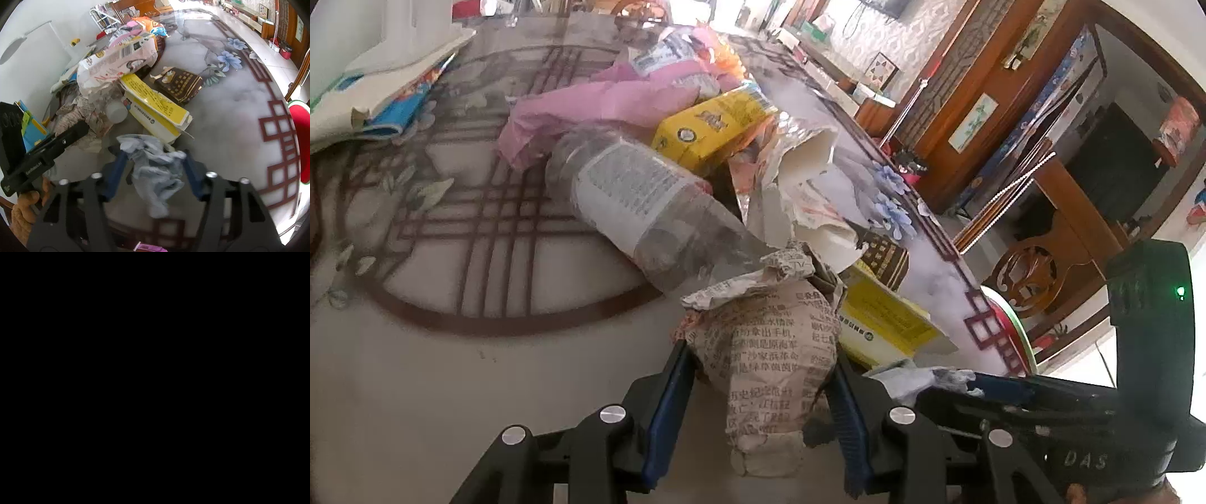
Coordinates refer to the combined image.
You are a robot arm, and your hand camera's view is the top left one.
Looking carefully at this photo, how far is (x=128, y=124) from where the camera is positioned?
198 millimetres

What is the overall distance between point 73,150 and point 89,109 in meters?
0.154

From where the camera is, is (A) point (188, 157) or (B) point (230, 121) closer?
(A) point (188, 157)

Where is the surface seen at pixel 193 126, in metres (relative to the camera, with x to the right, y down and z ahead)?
(0.053, 0.007, 0.158)

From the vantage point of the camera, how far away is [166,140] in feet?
0.475

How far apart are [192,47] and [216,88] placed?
0.142 meters

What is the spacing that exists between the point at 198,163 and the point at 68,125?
0.502 feet

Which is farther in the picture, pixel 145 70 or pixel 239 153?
pixel 145 70

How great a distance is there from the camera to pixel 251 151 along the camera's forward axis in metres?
0.112

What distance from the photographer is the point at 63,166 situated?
8.47 inches

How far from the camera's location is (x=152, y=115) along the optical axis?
0.517 feet

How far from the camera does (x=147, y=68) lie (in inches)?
9.73

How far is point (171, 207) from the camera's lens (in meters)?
0.120

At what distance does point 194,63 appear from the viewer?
20.8cm

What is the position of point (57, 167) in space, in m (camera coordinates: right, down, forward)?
(-0.260, 0.124, 0.222)

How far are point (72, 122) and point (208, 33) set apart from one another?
1.237 feet

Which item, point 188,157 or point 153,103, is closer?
point 188,157
